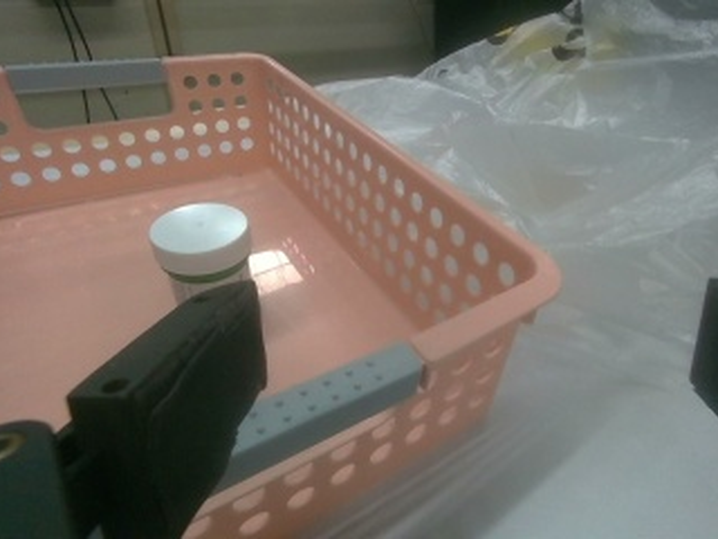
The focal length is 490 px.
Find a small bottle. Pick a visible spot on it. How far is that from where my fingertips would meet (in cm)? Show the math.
Where the fingertips would meet: at (472, 302), depth: about 11.4 cm
Small bottle: at (200, 241), depth: about 20.6 cm
Ahead = object depth - fingertip depth = 20.6 - 11.4 = 9.2 cm
Right of the fingertips: about -10.7 cm
Down from the fingertips: about -2.0 cm
Total distance = sqrt(ahead^2 + right^2 + down^2) = sqrt(9.2^2 + (-10.7)^2 + (-2.0)^2) = 14.3 cm
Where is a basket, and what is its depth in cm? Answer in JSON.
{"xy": [389, 266], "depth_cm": 25.9}
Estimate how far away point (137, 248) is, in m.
0.285
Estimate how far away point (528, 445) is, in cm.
20.8
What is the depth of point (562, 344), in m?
0.255
